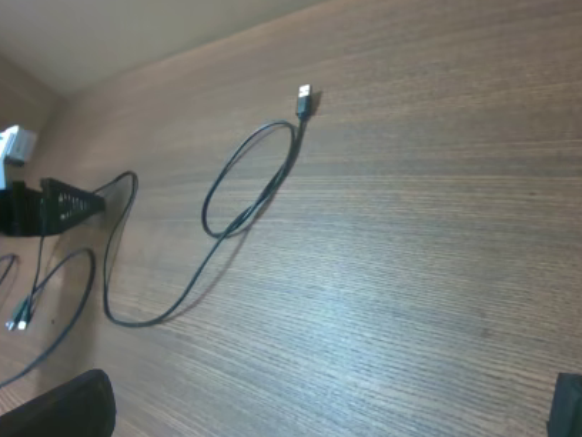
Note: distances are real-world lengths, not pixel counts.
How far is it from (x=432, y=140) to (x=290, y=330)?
169mm

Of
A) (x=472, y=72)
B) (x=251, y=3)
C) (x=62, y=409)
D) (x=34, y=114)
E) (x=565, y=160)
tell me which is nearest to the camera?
(x=62, y=409)

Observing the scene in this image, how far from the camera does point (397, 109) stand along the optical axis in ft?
1.188

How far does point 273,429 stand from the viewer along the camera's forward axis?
295mm

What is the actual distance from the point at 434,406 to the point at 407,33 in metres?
0.310

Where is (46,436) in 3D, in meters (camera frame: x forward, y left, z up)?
(0.076, 0.038, -0.034)

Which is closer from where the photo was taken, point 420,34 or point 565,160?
point 565,160

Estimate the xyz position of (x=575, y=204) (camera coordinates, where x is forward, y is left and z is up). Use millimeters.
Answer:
(236, -155, 7)

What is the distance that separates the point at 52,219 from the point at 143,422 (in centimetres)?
27.9

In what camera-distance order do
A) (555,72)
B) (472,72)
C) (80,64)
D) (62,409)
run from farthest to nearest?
(80,64), (472,72), (555,72), (62,409)

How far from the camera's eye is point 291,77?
0.487 meters

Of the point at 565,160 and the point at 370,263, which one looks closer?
the point at 565,160

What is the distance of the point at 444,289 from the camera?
0.866 ft

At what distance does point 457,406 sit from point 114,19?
726 millimetres

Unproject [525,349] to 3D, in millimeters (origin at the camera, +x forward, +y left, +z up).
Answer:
(220, -118, -66)

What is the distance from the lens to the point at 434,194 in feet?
0.985

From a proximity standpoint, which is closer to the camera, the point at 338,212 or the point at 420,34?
the point at 338,212

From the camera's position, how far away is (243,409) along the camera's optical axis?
12.61 inches

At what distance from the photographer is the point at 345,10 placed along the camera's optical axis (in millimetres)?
482

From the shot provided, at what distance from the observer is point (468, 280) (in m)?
0.257

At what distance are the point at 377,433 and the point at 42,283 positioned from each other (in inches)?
21.23

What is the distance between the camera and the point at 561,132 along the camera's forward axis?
0.262 metres

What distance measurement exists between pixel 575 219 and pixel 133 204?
1.591ft
